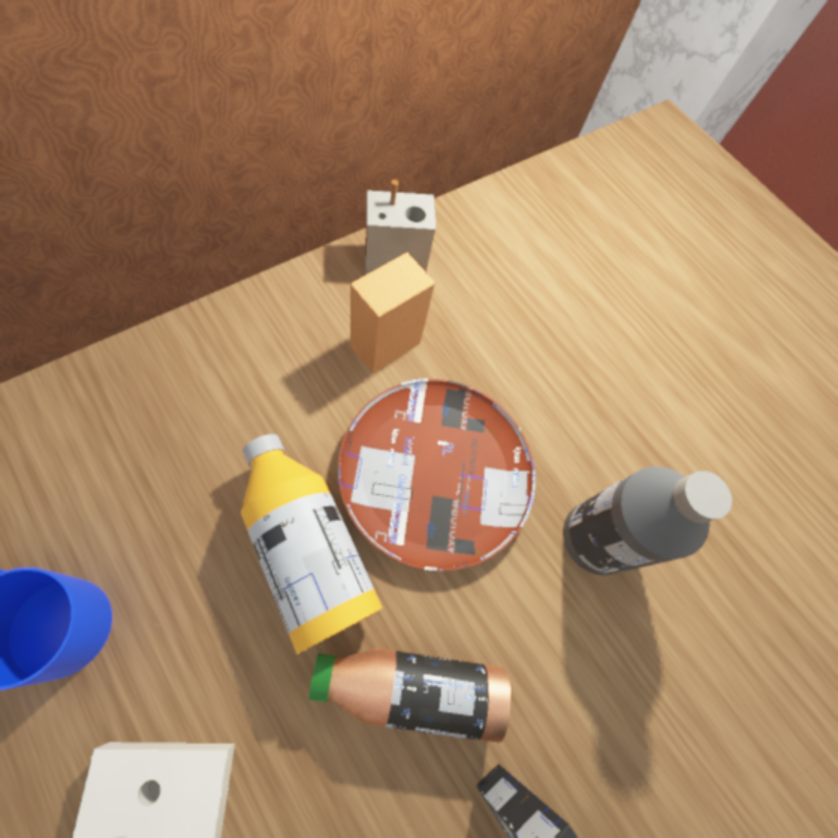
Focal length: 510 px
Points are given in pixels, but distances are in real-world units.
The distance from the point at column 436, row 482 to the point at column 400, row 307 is 154 mm.
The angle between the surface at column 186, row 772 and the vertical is 90 degrees.
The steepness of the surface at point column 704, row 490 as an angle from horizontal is 0 degrees.
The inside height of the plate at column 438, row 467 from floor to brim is 14 mm.
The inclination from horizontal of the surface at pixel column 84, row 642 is 89 degrees.
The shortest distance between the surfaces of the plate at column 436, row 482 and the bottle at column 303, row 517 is 11 mm.
